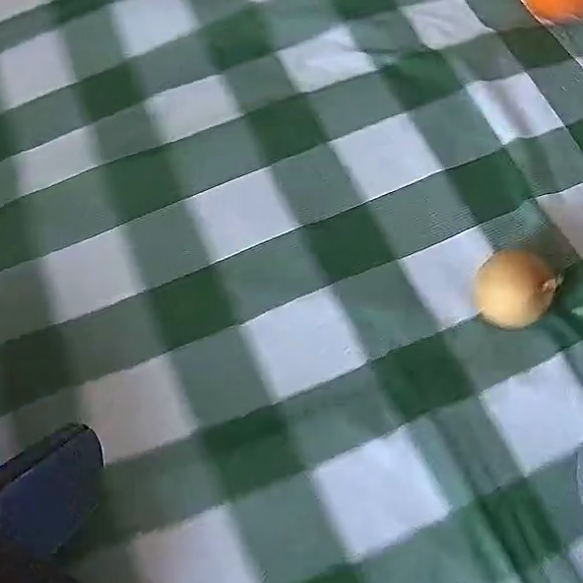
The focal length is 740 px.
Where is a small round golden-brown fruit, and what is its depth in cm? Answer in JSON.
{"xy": [516, 285], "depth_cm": 23.1}
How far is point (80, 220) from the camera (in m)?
0.265
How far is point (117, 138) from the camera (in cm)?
28.5
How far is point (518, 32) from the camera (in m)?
0.314
